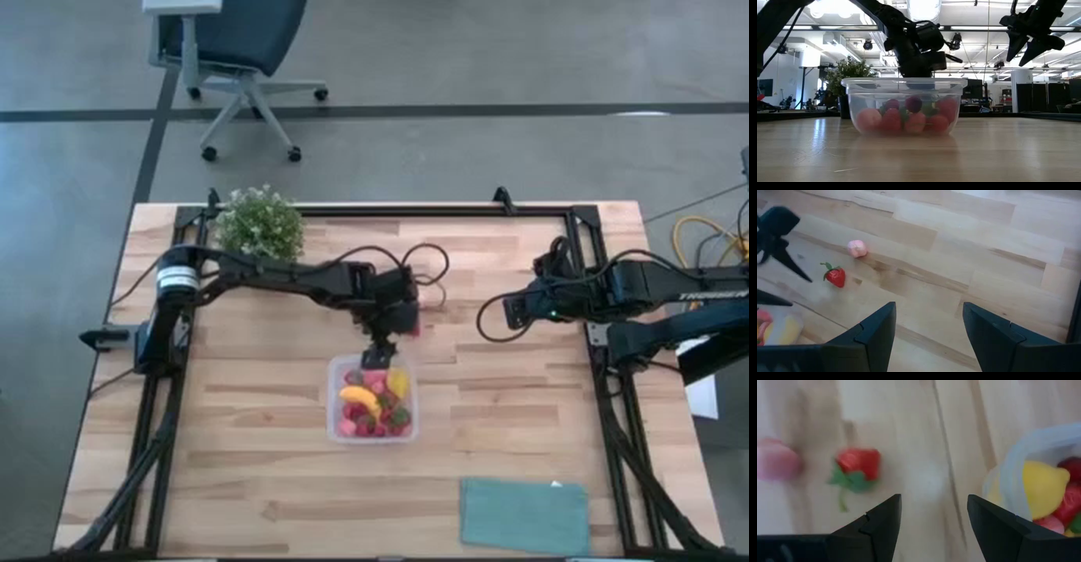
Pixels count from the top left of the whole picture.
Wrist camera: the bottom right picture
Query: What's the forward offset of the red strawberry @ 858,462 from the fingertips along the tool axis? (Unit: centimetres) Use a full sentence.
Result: Only counting the approach direction, the red strawberry @ 858,462 is forward of the fingertip plane by 1.2 cm.
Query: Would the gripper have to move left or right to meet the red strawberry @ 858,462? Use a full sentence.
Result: The side of the gripper that the red strawberry @ 858,462 is on is the left.
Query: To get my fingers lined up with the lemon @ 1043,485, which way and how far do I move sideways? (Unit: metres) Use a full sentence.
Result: To be in line with the lemon @ 1043,485, the fingertips should slide 0.073 m right.
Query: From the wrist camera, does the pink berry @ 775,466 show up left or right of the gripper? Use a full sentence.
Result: To reach the pink berry @ 775,466, the hand has to go left.
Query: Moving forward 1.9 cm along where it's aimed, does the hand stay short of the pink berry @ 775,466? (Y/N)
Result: N.
